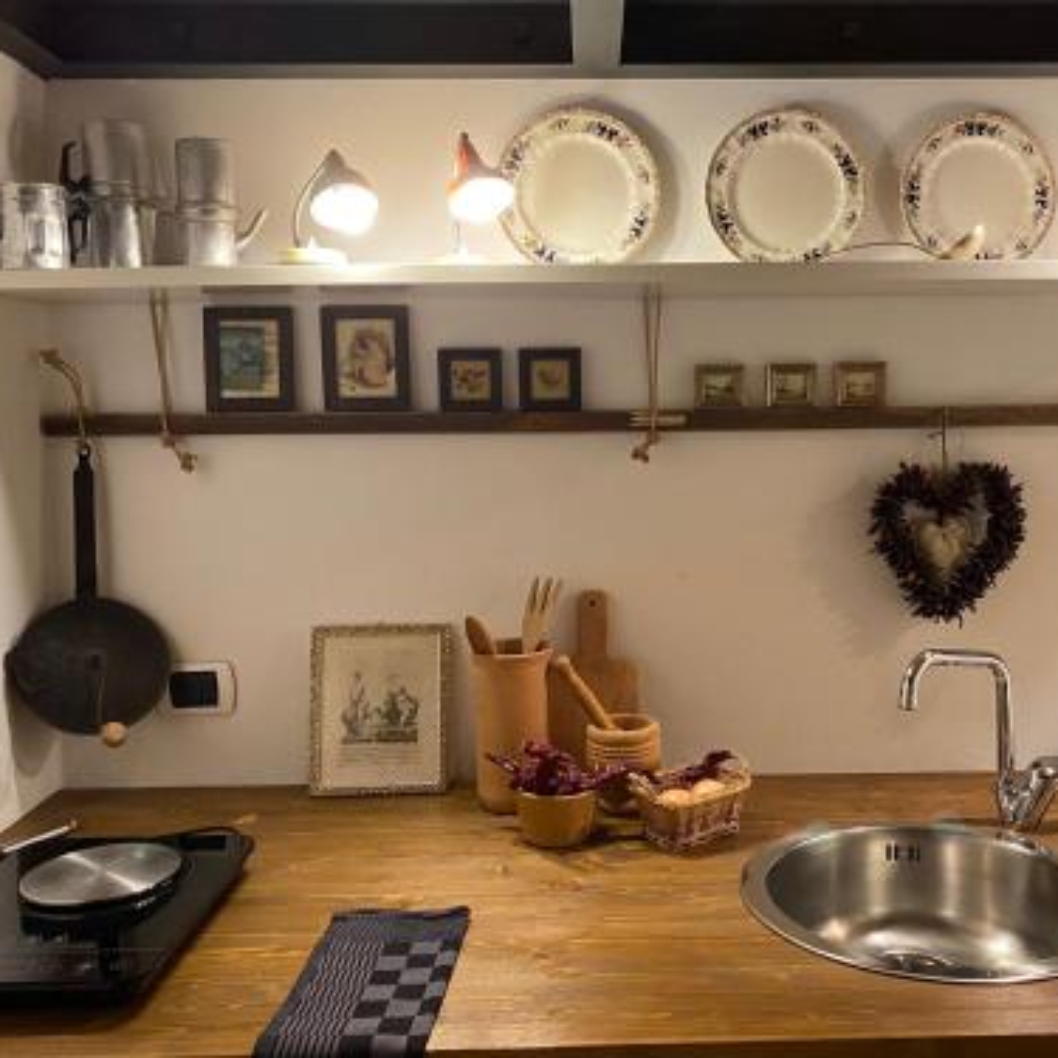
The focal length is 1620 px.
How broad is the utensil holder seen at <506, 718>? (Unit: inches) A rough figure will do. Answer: About 4 inches.
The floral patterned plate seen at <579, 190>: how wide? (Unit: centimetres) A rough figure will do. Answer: About 24 centimetres.
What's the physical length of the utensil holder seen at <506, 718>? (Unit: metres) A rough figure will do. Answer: About 0.23 metres.
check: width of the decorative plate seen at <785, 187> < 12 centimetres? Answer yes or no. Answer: No.
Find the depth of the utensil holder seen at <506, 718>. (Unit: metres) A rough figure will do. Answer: About 2.38 metres.
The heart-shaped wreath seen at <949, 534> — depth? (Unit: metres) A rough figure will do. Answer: About 2.44 metres.
